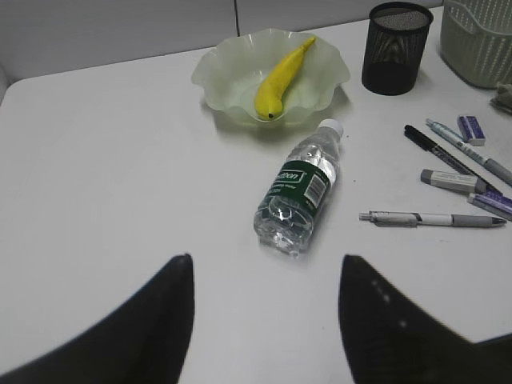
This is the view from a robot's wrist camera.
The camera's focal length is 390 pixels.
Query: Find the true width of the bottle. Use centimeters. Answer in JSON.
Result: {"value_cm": 5}
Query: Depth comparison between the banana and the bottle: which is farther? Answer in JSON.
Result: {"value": "banana"}
